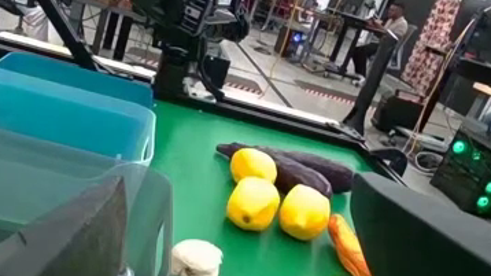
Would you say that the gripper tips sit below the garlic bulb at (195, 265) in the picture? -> nope
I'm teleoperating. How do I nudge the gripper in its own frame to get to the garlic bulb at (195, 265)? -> 6 mm left, 170 mm down and 191 mm forward
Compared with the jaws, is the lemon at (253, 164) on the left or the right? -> right
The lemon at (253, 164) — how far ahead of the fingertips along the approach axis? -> 394 mm
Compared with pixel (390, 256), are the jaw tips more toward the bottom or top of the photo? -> top
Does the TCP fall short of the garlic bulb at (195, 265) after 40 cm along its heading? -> nope
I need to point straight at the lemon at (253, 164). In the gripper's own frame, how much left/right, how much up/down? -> 66 mm right and 180 mm down
